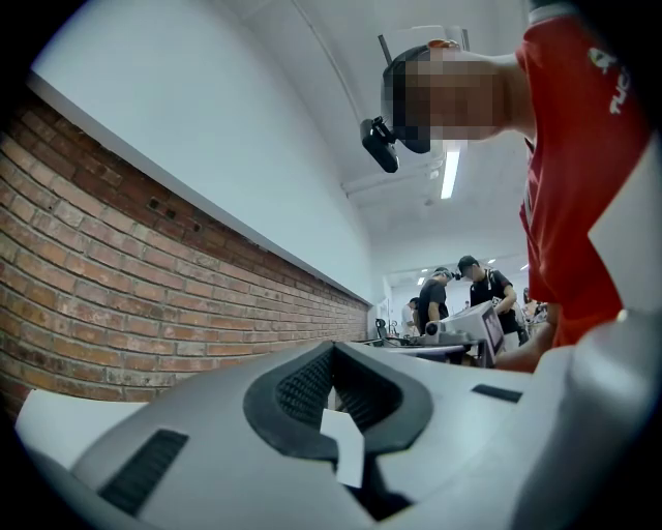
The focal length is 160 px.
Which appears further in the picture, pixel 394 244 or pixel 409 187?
pixel 394 244

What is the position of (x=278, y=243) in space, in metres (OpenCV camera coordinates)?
(-0.266, -0.115, 0.789)

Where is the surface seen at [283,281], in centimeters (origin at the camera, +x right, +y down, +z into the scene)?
(-29.6, 9.8, 98.7)

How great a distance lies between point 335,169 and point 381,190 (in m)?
0.96

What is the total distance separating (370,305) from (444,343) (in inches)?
118.62

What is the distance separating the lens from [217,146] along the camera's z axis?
0.47m

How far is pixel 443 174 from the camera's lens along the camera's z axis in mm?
1781

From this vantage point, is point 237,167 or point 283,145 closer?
point 237,167

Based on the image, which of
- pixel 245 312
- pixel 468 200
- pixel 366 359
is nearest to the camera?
pixel 366 359

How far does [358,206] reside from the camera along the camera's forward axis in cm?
282.4

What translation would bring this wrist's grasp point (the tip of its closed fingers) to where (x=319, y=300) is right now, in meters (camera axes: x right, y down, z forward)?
(-0.103, 0.258, 1.262)

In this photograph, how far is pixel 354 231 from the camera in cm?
229.9

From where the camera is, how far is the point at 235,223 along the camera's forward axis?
59.8 cm

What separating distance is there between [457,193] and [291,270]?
11.436ft

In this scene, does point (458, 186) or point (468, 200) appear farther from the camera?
point (468, 200)

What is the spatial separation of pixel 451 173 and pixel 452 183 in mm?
213

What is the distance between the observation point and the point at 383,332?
254.4 centimetres

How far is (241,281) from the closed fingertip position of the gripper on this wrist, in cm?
73.6

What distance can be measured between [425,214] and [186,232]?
3709 millimetres

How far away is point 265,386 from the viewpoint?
5.5 centimetres

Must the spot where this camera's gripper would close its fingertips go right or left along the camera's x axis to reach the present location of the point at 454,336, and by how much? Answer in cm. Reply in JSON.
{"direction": "right", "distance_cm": 14.5}

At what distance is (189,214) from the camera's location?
19.33 inches

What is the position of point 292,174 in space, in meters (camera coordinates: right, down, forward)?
(-0.258, -0.630, 0.973)

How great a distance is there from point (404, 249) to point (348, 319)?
84.09 inches

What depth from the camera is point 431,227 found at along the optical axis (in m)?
3.08

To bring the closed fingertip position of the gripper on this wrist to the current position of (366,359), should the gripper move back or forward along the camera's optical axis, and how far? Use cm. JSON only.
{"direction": "back", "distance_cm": 3.0}

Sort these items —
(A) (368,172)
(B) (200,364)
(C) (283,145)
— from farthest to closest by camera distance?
(A) (368,172) → (C) (283,145) → (B) (200,364)
